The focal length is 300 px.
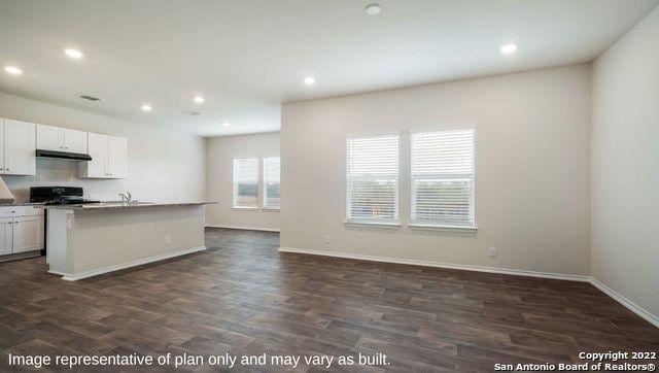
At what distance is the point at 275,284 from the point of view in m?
3.84

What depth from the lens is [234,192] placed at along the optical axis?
30.4 ft

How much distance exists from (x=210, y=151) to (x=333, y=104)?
18.7 ft

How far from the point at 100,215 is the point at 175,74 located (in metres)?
2.30

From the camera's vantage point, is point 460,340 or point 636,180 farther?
point 636,180

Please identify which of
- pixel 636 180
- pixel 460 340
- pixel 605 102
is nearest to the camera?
pixel 460 340

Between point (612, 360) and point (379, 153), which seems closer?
point (612, 360)

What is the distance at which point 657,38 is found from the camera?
2785mm

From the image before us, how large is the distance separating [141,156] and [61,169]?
5.67ft

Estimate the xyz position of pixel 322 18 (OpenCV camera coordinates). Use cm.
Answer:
(-7, -166, 297)

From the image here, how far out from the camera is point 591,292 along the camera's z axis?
362 cm

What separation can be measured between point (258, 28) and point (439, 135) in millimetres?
3063

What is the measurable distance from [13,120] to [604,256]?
926cm

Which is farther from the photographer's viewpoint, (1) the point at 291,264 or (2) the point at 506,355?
(1) the point at 291,264

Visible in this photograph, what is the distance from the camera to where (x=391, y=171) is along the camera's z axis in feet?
16.7

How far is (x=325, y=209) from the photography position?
5531 mm

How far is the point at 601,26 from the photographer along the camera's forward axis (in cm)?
311

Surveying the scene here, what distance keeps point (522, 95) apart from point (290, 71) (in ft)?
10.9

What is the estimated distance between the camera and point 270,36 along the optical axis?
333 centimetres

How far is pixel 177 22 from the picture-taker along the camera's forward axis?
3043 millimetres

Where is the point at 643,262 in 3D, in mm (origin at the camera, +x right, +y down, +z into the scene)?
(3065, 740, 2953)

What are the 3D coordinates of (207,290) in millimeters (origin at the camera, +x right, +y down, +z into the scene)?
(-1474, 1250, 3648)

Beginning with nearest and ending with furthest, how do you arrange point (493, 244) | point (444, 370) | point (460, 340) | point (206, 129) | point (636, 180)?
point (444, 370)
point (460, 340)
point (636, 180)
point (493, 244)
point (206, 129)
